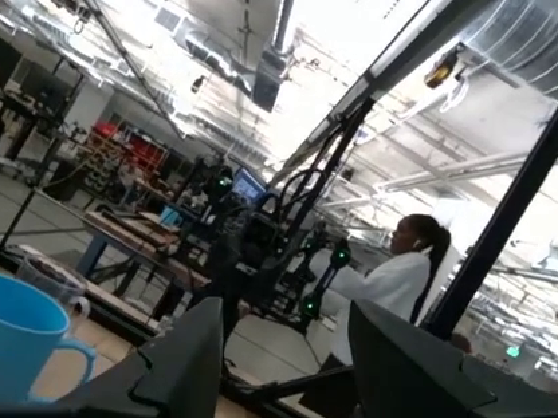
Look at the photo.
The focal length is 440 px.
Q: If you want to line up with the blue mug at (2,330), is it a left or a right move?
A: Left.
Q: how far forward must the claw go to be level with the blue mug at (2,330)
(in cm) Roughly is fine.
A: 16 cm.
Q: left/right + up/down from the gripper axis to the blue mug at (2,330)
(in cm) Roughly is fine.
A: Left by 18 cm; down by 10 cm.
